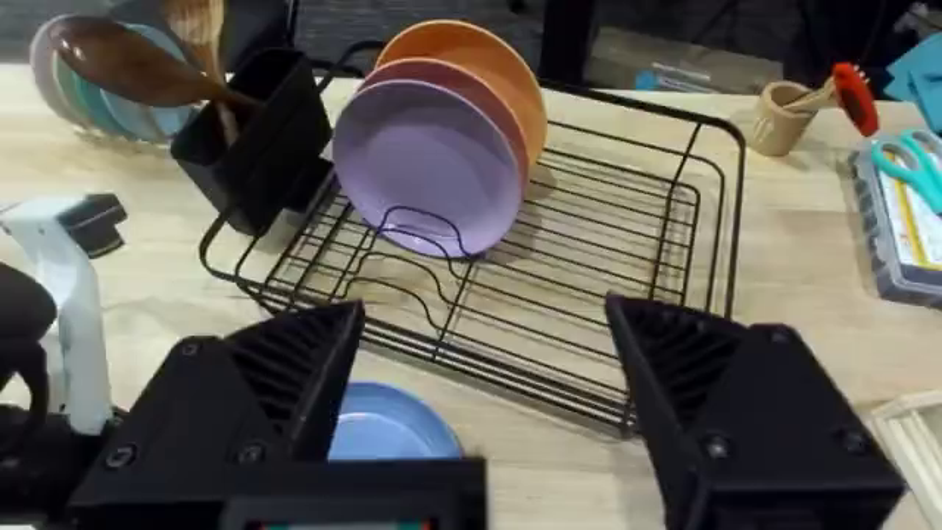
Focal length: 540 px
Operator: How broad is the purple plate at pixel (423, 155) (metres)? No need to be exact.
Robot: 0.17
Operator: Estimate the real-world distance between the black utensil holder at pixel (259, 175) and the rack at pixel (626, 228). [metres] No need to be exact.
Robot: 0.36
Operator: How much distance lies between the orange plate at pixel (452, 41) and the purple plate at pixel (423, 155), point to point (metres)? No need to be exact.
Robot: 0.10
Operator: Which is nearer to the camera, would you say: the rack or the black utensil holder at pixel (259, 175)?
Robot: black utensil holder
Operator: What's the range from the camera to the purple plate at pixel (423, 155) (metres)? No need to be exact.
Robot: 0.48
